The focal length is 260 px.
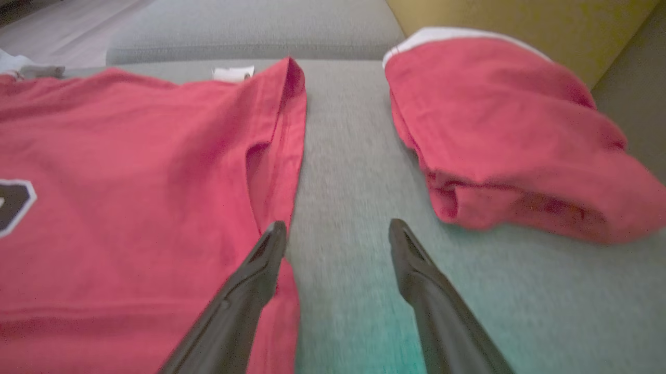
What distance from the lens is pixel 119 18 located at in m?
1.53

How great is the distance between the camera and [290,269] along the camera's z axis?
0.12 m

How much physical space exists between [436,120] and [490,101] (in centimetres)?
3.1

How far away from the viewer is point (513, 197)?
0.13 metres

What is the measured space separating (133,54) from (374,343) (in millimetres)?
550

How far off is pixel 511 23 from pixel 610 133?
282mm

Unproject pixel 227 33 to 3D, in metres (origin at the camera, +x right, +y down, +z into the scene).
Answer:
(-0.172, -0.284, 0.408)

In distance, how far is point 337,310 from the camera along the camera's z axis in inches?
4.30

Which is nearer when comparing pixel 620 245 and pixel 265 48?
pixel 620 245

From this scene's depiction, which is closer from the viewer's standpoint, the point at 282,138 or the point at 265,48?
the point at 282,138

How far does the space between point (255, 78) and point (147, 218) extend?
0.12 m

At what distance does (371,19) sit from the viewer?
44.8 centimetres

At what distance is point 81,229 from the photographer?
12.4 centimetres

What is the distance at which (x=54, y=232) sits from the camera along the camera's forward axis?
0.402 feet

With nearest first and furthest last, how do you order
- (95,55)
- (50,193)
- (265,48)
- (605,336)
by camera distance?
(605,336), (50,193), (265,48), (95,55)

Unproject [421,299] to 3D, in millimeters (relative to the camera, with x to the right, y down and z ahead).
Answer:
(26, 27, 75)

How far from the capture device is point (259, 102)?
0.18 metres

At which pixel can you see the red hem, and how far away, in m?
(280, 156), 0.163 m
